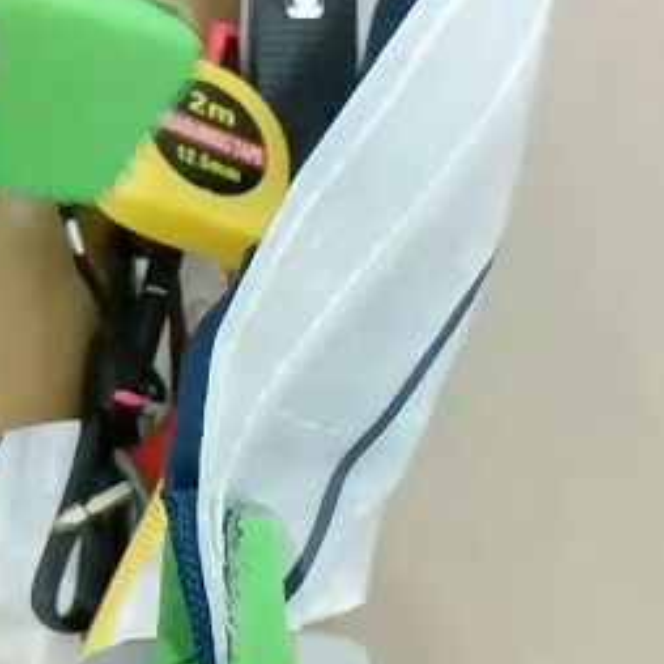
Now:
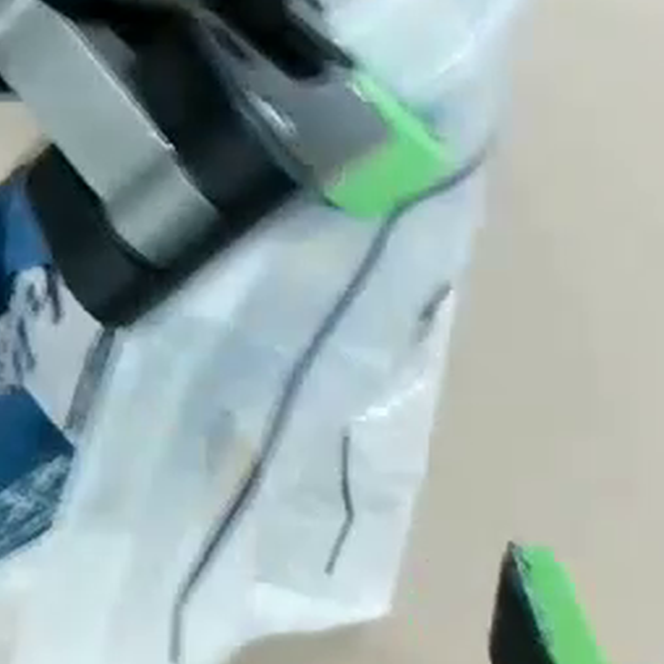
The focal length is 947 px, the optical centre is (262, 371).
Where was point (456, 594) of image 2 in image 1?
[442, 579]
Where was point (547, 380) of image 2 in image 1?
[538, 341]
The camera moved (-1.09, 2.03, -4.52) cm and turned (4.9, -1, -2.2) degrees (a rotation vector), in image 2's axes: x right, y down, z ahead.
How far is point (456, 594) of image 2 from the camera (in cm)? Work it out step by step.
In image 1: (442, 579)
Lens distortion: too large to triangulate
Estimated depth ≈ 41.8 cm
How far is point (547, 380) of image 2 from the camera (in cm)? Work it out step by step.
In image 1: (538, 341)
Lens distortion: too large to triangulate
Estimated depth ≈ 41.8 cm
